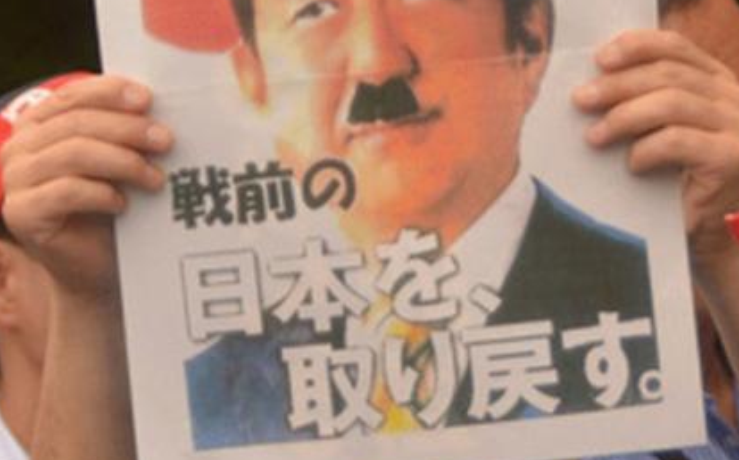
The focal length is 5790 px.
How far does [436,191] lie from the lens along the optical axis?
5512 millimetres

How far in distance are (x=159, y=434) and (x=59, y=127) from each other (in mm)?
308

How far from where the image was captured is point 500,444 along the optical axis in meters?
5.50

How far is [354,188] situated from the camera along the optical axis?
552 cm

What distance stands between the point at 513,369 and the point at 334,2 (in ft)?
1.31

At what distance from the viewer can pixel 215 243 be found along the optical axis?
17.9ft

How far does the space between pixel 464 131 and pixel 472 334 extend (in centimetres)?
19

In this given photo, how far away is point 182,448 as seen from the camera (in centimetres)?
551

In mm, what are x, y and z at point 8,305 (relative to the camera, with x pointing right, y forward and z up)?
(-562, 9001, -118)

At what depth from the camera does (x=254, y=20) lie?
555cm

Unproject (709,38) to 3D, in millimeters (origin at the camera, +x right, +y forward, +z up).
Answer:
(530, 9014, 299)

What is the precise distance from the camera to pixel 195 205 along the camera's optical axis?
5469 millimetres

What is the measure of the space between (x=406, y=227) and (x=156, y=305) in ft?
0.83

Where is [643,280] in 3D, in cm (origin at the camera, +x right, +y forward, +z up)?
(26, 547, -5)

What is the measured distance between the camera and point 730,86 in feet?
18.3

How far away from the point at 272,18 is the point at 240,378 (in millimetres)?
351

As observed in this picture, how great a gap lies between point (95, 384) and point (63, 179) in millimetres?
363

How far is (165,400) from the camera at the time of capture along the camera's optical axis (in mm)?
5489
